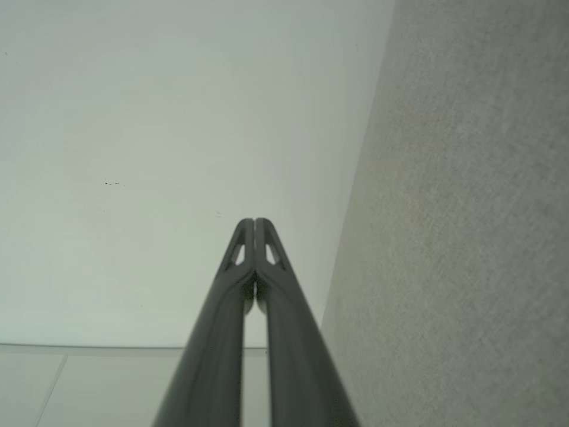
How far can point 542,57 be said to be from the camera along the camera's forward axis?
140 millimetres

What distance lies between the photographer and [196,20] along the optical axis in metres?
0.436

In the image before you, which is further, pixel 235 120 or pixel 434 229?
pixel 235 120

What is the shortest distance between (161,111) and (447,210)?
0.472 m

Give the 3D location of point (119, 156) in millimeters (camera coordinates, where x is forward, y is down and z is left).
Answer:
(517, -110, 314)

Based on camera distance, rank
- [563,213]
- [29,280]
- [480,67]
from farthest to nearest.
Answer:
[29,280]
[480,67]
[563,213]

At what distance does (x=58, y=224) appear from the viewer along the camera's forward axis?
563mm

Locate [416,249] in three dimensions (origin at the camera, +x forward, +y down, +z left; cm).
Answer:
(24.0, 2.9, -10.4)

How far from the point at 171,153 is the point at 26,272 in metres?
0.492

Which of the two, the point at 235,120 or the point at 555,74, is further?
the point at 235,120

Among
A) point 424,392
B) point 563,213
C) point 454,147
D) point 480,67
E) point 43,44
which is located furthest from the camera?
point 43,44

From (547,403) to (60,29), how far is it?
2.218 feet

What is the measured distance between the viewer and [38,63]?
42.6 centimetres

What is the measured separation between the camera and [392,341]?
0.922 ft

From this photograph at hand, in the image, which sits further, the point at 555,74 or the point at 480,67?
the point at 480,67

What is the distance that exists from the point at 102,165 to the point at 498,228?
0.593 meters

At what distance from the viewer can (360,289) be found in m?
0.369

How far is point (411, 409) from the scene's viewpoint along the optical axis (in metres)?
0.249

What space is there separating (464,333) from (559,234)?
87 millimetres

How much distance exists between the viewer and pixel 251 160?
1.813ft

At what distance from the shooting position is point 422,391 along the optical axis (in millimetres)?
234

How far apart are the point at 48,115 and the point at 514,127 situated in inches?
25.10

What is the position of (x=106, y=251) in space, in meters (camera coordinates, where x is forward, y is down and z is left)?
(0.616, 0.087, 0.405)
